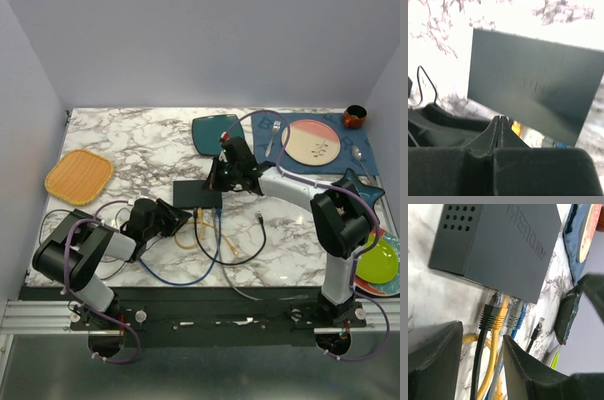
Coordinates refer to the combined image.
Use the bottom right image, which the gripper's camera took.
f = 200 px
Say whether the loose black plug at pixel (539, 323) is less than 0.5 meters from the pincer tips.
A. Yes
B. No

A

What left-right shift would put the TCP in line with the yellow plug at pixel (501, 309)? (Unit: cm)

1.8 centimeters to the right

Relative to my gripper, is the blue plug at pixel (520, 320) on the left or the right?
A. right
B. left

A

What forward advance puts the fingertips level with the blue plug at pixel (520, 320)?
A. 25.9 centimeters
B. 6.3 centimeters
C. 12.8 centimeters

B

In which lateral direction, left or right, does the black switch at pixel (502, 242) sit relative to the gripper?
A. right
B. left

A

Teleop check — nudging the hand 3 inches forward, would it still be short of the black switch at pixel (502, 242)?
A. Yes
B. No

B

